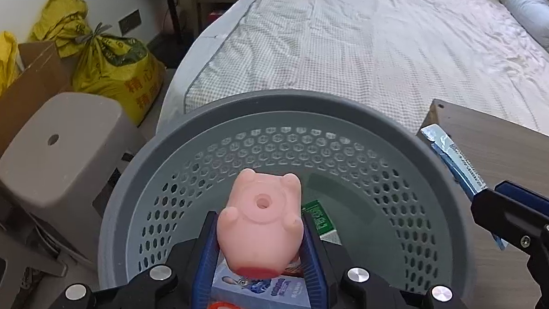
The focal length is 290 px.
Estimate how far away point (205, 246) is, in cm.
9.5
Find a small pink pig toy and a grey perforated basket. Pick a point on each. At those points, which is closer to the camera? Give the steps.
Small pink pig toy: at (259, 226), depth ≈ 10.1 cm
Grey perforated basket: at (386, 194), depth ≈ 25.7 cm
Compare the depths: 10.1 < 25.7
Closer to the camera: small pink pig toy
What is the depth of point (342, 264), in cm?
8.6
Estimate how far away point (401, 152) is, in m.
0.23
